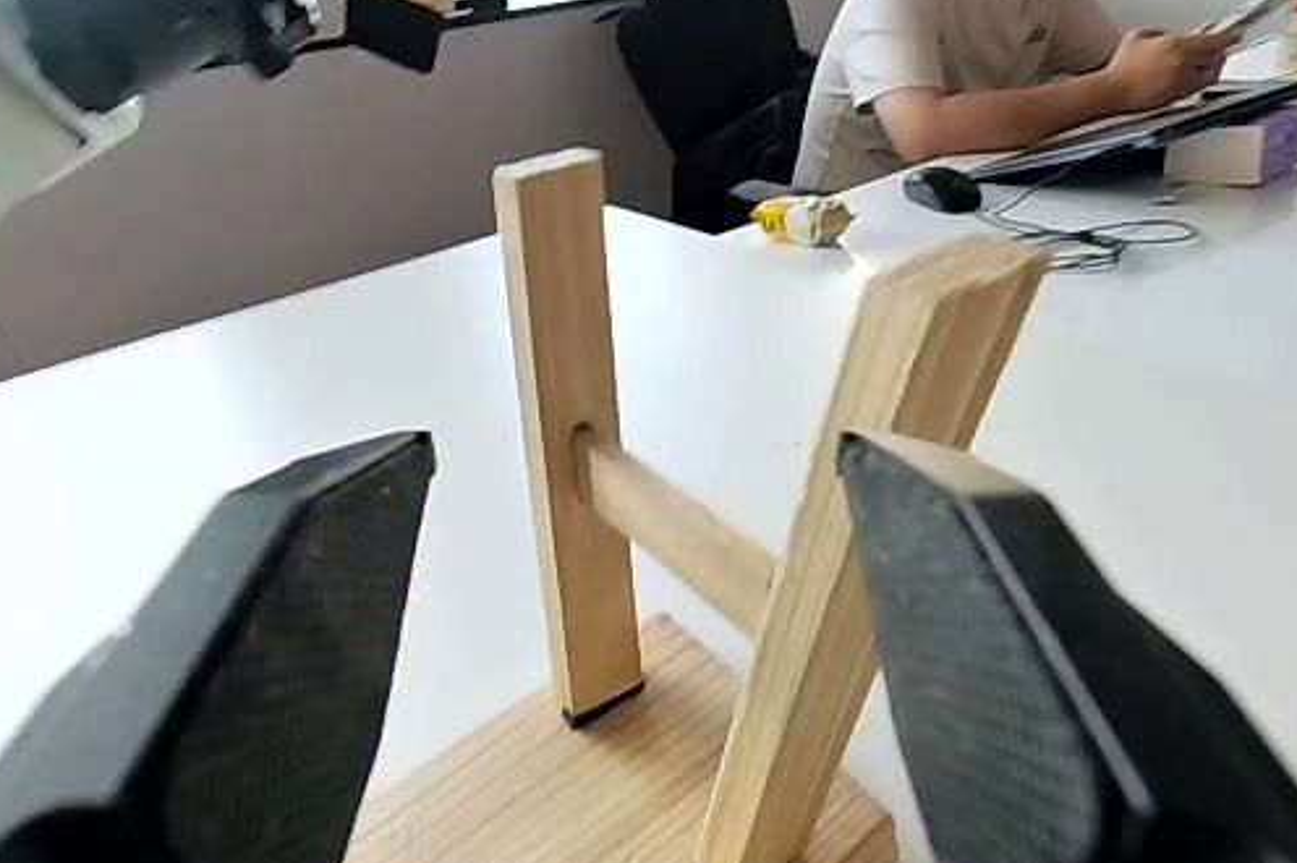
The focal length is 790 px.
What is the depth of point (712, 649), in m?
0.353
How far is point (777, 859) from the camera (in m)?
0.245
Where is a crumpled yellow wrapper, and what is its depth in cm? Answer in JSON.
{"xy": [806, 220], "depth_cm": 82.3}
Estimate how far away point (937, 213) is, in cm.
88.7
